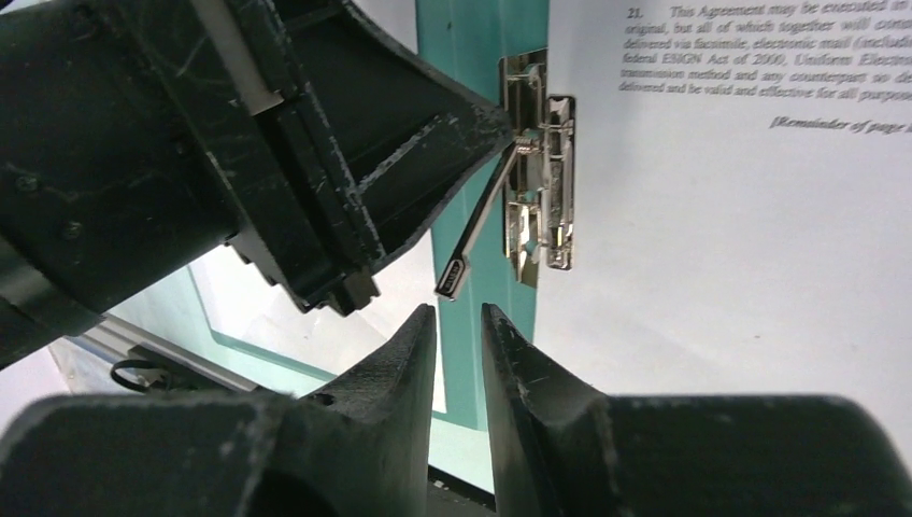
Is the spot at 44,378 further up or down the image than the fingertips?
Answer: Down.
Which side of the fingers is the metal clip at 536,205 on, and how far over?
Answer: Right 3.1 cm.
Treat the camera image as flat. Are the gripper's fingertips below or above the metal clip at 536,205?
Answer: Below.
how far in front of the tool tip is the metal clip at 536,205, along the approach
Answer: Approximately 5.5 cm.
